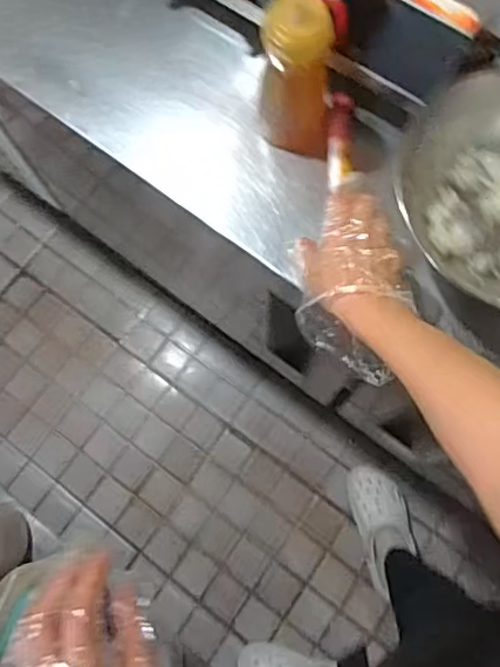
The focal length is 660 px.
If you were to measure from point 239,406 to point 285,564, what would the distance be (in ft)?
1.05

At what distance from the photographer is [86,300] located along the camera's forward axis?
58.61 inches

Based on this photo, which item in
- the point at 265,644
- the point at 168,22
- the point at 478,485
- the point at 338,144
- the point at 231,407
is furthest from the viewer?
the point at 231,407

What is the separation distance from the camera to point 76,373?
1465 mm

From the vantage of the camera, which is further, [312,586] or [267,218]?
[312,586]

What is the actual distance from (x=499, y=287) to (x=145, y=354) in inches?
37.67

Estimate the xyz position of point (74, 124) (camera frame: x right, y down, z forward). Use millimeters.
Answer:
(-203, -241, 732)

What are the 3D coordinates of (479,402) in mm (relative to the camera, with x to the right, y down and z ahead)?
(148, 43, 437)

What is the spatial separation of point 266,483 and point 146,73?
2.993 feet

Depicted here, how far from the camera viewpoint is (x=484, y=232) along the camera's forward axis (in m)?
0.68

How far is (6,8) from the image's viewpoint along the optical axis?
0.76 meters

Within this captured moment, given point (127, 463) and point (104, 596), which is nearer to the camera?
point (104, 596)

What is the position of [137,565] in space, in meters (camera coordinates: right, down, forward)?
(-0.220, 0.443, 1.343)

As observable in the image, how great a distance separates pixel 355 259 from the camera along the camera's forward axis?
0.56m

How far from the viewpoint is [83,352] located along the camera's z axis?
147.4 centimetres

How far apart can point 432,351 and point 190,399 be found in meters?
1.02

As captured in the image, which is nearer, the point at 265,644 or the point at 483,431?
the point at 483,431

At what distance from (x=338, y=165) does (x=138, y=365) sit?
0.90 meters

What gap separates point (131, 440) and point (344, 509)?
18.13 inches

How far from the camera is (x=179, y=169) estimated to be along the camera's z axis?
2.392 ft

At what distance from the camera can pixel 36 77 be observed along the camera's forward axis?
741 mm

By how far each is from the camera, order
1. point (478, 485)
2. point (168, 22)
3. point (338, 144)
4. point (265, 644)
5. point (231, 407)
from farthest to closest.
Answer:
1. point (231, 407)
2. point (265, 644)
3. point (168, 22)
4. point (338, 144)
5. point (478, 485)

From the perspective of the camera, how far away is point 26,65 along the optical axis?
74.2 centimetres
